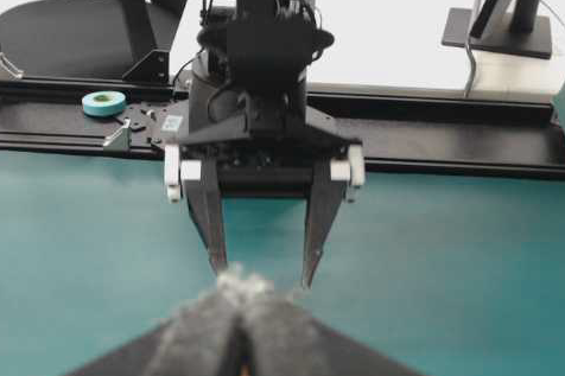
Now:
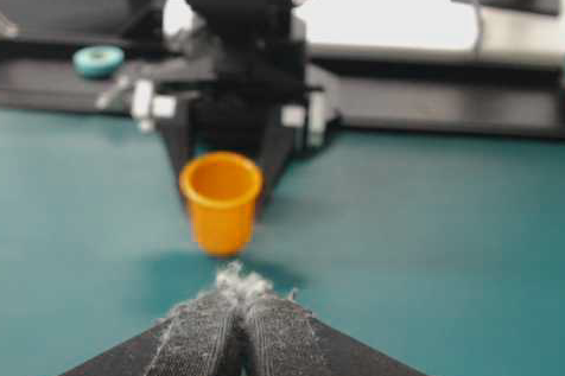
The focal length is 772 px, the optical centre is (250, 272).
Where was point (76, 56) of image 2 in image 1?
[83, 100]
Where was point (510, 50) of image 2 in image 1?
[503, 91]
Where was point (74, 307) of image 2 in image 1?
[83, 342]
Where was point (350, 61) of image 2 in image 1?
[348, 102]
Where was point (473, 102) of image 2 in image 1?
[467, 141]
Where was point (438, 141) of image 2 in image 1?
[434, 179]
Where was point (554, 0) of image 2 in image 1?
[545, 43]
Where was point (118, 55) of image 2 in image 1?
[122, 98]
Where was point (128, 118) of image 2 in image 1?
[133, 158]
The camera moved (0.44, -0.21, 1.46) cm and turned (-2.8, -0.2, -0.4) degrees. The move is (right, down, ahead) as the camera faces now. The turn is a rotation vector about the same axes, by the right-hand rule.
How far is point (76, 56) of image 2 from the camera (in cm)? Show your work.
Match in image 1: (83, 100)
Lens distortion: small
Corrected for the turn = (83, 100) rotated by (2.8, 0.2, 0.4) degrees = (85, 59)
Disparity in x = 85 - 76 = 9 px, too small to triangulate
Depth by eye ≈ 76.0 cm
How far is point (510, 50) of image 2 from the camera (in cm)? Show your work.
Match in image 1: (503, 91)
Lens distortion: small
Corrected for the turn = (503, 91) rotated by (2.8, 0.2, 0.4) degrees = (511, 52)
Disparity in y = 52 - 50 = 2 px, too small to triangulate
Depth by eye ≈ 92.6 cm
